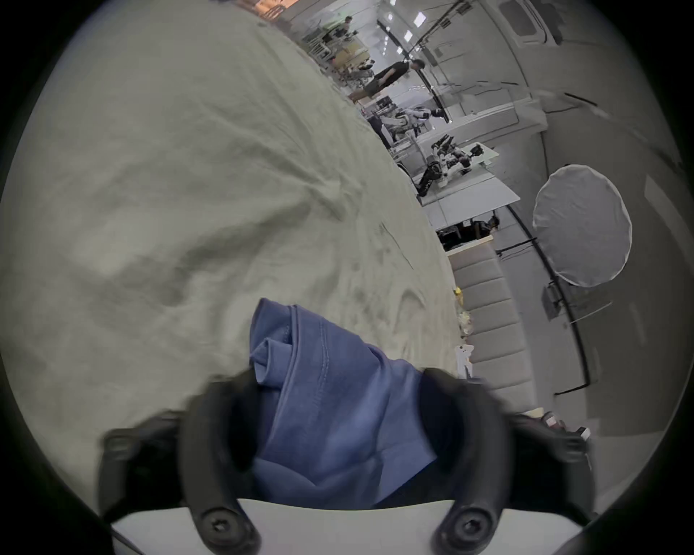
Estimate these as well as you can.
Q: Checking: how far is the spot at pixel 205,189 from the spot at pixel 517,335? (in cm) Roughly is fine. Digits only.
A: 127
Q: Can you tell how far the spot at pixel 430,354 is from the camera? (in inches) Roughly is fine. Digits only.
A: 15
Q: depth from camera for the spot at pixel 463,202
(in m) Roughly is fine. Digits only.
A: 2.86
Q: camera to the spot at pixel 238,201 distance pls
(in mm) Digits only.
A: 114
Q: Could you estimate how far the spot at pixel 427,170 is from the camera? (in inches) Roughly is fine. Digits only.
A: 100
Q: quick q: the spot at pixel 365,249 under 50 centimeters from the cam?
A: yep
